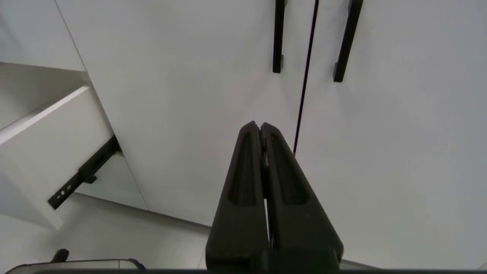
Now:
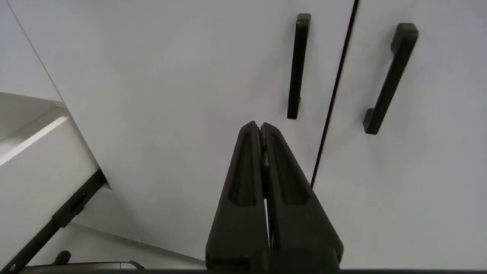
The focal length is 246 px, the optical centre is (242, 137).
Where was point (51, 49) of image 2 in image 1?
[83, 22]
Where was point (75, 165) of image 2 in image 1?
[94, 130]
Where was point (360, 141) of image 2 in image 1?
[331, 91]
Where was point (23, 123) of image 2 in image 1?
[42, 103]
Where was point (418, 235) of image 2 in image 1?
[386, 180]
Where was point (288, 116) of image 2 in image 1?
[274, 71]
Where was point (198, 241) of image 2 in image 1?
[199, 207]
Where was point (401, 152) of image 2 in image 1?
[364, 100]
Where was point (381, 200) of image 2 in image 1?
[353, 147]
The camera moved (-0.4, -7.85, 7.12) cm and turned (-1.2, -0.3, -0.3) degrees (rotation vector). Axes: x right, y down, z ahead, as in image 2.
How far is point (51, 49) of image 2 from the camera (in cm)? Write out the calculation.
In image 1: (83, 22)
Lens distortion: small
Corrected for the turn = (83, 22) rotated by (1.2, 0.3, 0.3) degrees = (84, 15)
Disparity in y = 15 - 49 = -34 px
Pixels from centre = 15 - 137 = -122 px
Depth = (focal length * move down - pixels from centre * move ahead) / disparity = (246 * (-7.85) - (-122) * 7.12) / (-34) = (-1931.1 - (-868.64)) / (-34) = -1062.46 / (-34) = 31.2 cm
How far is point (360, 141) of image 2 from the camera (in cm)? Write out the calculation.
In image 1: (331, 91)
Lens distortion: small
Corrected for the turn = (331, 91) rotated by (1.2, 0.3, 0.3) degrees = (333, 86)
Disparity in y = 86 - 141 = -55 px
Pixels from centre = 86 - 137 = -51 px
Depth = (focal length * move down - pixels from centre * move ahead) / disparity = (246 * (-7.85) - (-51) * 7.12) / (-55) = (-1931.1 - (-363.12)) / (-55) = -1567.98 / (-55) = 28.5 cm
